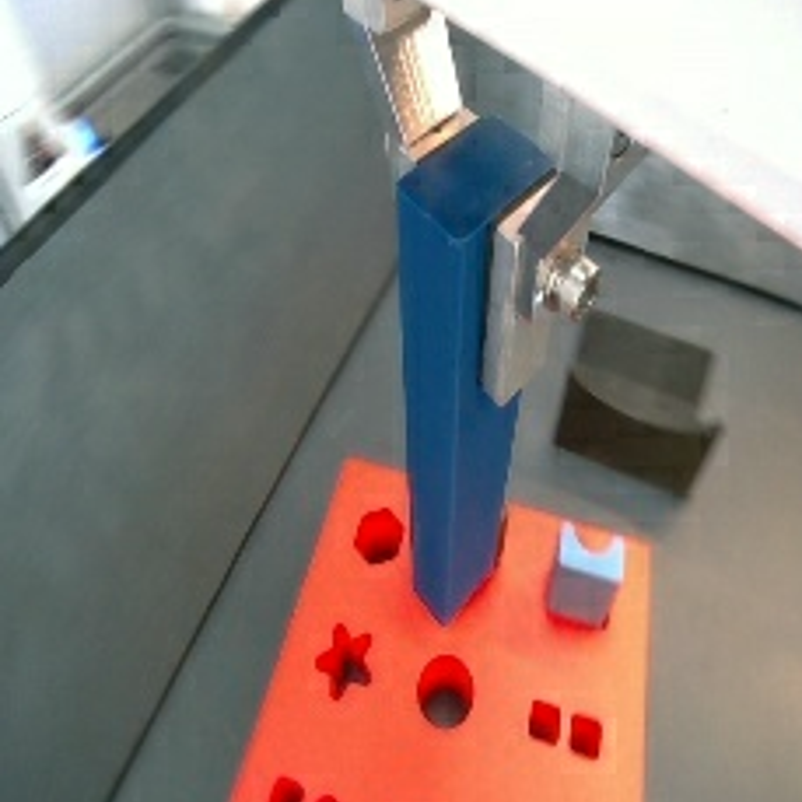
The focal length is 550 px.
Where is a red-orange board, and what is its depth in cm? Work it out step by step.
Pixel: (537, 779)
Edges: (276, 673), (647, 682)
Apparent size = sqrt((647 - 276)**2 + (682 - 673)**2) = 371 px
True size ~ 23.6 cm
Distance = focal length * true size / apparent size = 550 * 23.6 / 371 = 35.0 cm
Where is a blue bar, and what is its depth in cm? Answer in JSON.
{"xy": [450, 208], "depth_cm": 12.2}
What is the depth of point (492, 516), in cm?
21.0
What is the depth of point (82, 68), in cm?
83.8
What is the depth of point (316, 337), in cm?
51.7
